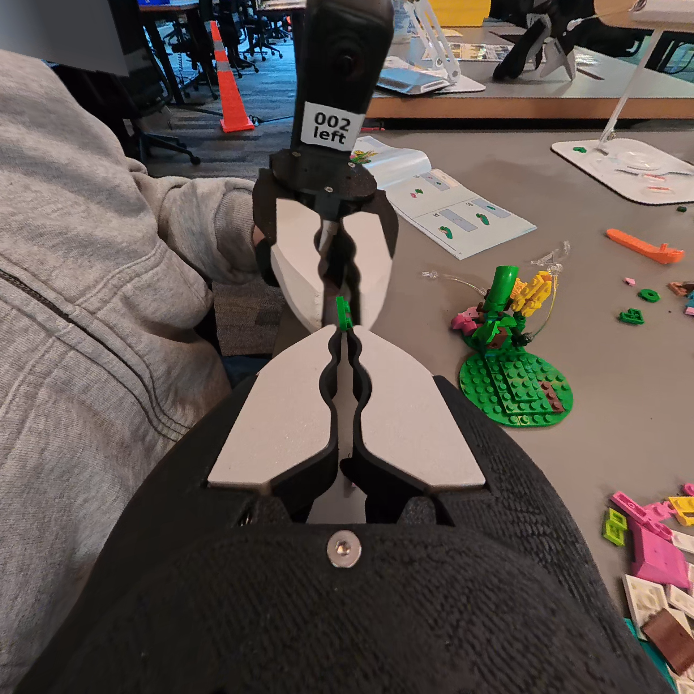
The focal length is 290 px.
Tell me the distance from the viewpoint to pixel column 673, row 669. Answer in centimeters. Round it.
12 cm.
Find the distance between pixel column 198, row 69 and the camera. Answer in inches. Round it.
150 in.
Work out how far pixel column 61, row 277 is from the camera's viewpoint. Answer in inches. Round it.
6 in.
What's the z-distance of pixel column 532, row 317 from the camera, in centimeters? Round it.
27 cm.
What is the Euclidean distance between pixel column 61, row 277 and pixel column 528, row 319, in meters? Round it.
0.33 m.
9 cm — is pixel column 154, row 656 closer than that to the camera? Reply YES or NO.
YES.
